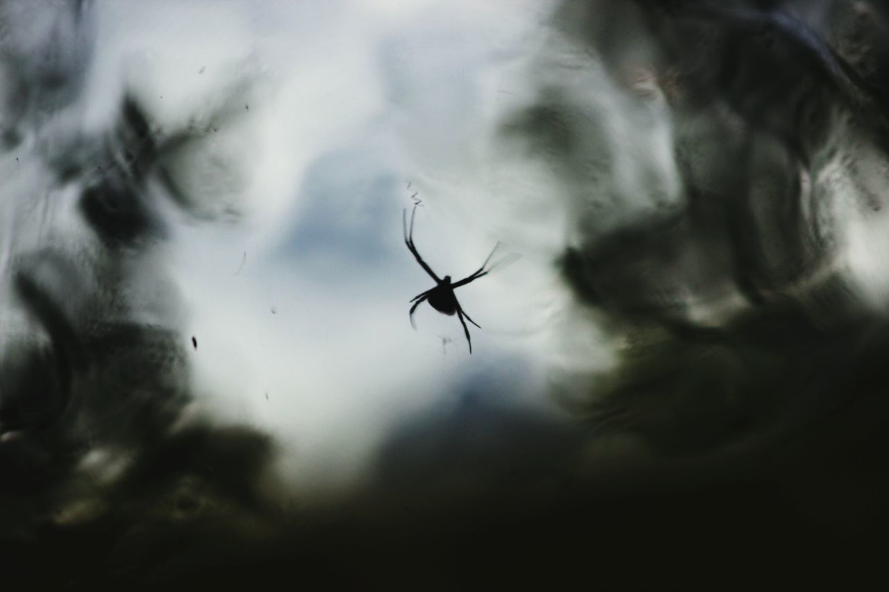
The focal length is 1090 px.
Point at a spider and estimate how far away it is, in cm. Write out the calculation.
Location: (442, 285)
Edge pixels: (403, 211), (470, 353)
Size in pixels = sqrt((470 - 403)^2 + (353 - 211)^2) = 157 px
Real size ≈ 3.9 cm
Distance = focal length * real size / size in pixels = 1090 * 3.9 / 157 = 27.1 cm
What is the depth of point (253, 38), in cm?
26.9
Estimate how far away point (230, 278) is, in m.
0.269
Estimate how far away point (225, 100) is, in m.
0.270
